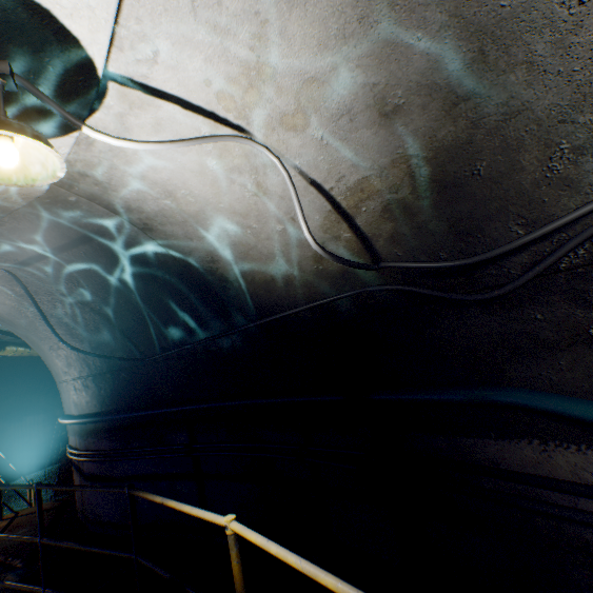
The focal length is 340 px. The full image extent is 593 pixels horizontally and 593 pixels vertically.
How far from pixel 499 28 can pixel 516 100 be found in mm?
295

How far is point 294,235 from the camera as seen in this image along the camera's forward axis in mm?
2732

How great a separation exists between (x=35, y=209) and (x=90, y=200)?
576mm

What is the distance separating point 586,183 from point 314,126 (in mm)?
1362

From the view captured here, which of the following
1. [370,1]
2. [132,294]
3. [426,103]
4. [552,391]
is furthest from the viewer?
[132,294]

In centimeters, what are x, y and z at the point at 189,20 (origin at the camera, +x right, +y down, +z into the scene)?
(-53, -136, 164)

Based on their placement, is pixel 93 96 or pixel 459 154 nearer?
pixel 459 154

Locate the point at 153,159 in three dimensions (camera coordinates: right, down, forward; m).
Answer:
(-1.09, -1.04, 2.51)

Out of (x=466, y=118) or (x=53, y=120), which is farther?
(x=53, y=120)

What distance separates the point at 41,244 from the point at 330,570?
14.5ft

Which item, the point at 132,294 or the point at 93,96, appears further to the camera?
the point at 132,294

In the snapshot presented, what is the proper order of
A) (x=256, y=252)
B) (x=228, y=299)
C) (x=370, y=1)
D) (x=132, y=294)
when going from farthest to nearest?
(x=132, y=294) > (x=228, y=299) > (x=256, y=252) > (x=370, y=1)

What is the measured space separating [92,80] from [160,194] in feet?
3.52

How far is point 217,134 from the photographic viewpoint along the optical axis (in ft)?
7.35

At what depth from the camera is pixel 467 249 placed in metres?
2.00

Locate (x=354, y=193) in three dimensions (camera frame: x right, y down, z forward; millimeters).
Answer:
(372, -676, 2221)

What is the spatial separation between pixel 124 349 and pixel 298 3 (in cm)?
429

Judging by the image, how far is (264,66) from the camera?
70.8 inches

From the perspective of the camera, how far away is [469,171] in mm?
1799

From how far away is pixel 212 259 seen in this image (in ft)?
10.9

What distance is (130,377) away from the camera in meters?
4.55

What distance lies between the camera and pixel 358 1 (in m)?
1.48

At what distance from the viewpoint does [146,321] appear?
4185 mm
